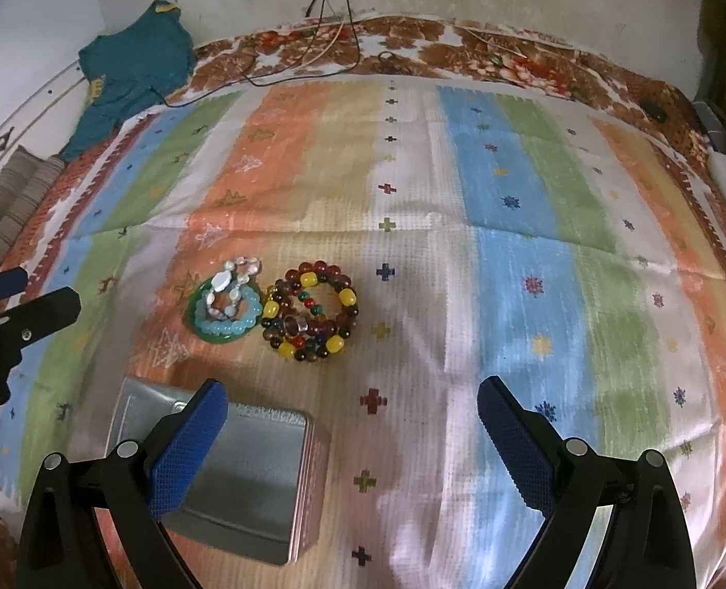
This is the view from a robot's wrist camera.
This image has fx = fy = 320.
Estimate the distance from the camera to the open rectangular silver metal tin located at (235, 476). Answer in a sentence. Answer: The depth at the open rectangular silver metal tin located at (235, 476) is 19.3 cm.
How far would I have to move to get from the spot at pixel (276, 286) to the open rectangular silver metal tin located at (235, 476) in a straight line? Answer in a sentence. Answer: The 3D distance between the spot at pixel (276, 286) and the open rectangular silver metal tin located at (235, 476) comes to 16.9 cm.
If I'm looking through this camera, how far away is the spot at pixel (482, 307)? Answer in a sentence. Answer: Measured from the camera, the spot at pixel (482, 307) is 25.6 cm away.
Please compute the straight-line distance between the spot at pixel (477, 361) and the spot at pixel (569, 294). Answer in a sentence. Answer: The distance from the spot at pixel (477, 361) to the spot at pixel (569, 294) is 12.4 cm.
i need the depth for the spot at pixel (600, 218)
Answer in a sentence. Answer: From the viewpoint of this photo, the spot at pixel (600, 218) is 31.4 cm away.
